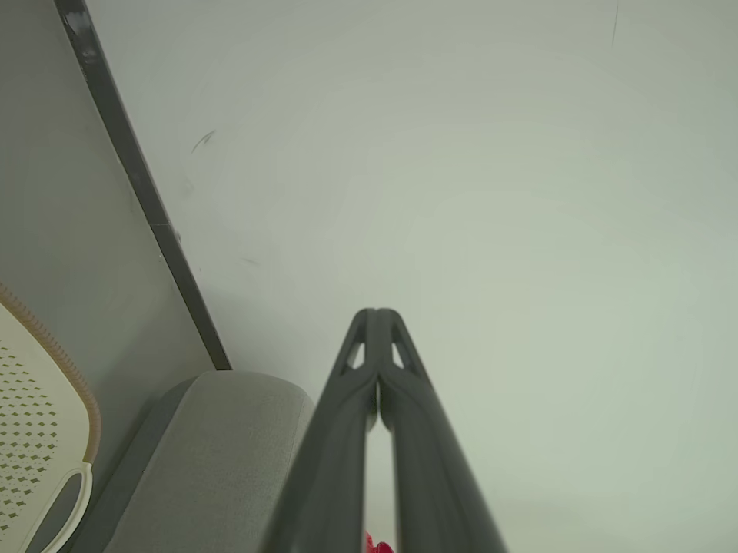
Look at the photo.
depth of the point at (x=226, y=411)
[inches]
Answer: Estimated at 29.1 inches.
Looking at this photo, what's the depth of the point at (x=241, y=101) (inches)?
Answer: It's 27.0 inches away.
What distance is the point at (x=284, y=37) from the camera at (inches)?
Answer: Around 25.0 inches.
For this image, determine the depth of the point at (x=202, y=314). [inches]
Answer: 36.3 inches or so.
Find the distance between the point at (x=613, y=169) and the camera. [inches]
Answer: Close to 25.7 inches.
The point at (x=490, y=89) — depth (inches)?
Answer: About 26.2 inches.
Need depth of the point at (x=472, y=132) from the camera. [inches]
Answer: Depth: 27.6 inches.
